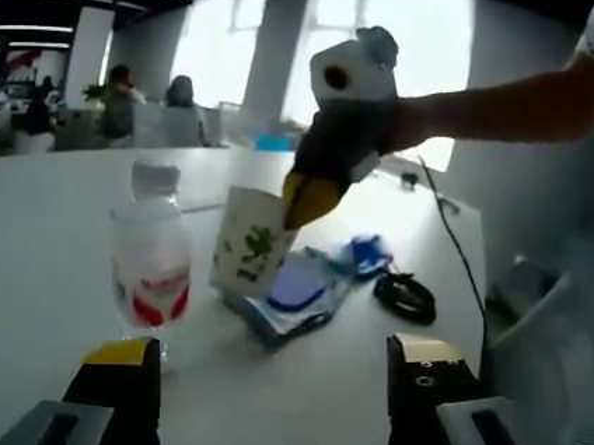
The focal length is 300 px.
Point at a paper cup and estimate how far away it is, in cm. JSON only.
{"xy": [252, 241], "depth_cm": 22.4}
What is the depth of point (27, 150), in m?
1.670
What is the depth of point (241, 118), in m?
2.151
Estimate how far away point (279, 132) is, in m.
2.991
